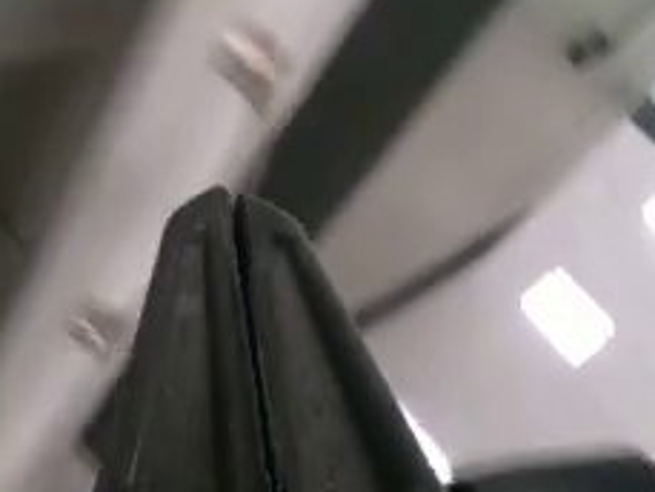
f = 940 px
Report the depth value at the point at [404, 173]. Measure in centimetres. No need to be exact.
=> 75 centimetres
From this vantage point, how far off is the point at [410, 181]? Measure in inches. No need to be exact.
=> 31 inches
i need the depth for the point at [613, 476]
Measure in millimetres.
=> 364 millimetres
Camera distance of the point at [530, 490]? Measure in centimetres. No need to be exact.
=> 34 centimetres
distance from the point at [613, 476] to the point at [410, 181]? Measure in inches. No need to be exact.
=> 18 inches
